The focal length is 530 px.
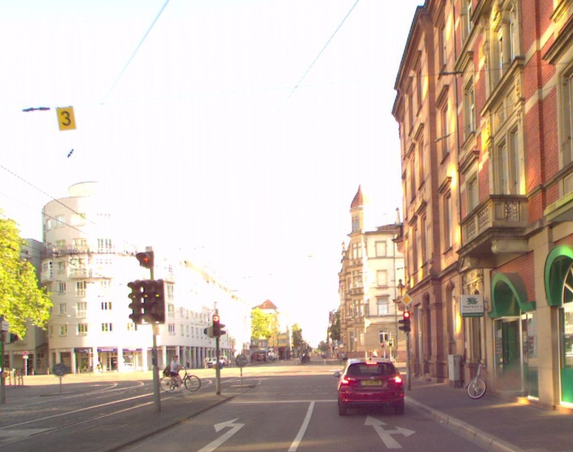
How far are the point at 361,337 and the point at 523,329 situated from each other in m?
57.1

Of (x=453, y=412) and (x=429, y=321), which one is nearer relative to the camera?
(x=453, y=412)

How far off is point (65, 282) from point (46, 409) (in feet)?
205

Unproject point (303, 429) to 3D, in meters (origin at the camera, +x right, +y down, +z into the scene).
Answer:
(0.33, 4.03, 10.23)

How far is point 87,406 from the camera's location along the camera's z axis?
17383 millimetres

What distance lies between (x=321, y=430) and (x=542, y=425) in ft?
14.2

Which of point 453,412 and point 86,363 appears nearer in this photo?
point 453,412

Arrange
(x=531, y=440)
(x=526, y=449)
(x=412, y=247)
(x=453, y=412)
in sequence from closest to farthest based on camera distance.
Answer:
(x=526, y=449) < (x=531, y=440) < (x=453, y=412) < (x=412, y=247)

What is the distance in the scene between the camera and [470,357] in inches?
702

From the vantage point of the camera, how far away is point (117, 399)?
19787mm

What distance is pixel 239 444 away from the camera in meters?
8.91

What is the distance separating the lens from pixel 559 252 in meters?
10.4

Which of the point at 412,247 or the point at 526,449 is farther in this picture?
the point at 412,247

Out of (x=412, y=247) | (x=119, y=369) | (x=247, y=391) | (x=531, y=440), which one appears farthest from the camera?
(x=119, y=369)

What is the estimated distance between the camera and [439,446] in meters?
7.95

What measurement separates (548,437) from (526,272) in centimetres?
619

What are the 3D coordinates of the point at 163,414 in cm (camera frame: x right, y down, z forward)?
(-305, 465, 1330)

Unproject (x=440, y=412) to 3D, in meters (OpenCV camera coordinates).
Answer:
(3.68, 4.31, 11.70)

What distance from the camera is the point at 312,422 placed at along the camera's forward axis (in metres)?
11.4

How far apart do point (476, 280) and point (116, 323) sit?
64023 millimetres

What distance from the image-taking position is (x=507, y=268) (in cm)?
1433

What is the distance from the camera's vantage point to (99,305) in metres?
73.9

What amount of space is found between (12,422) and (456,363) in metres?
14.1
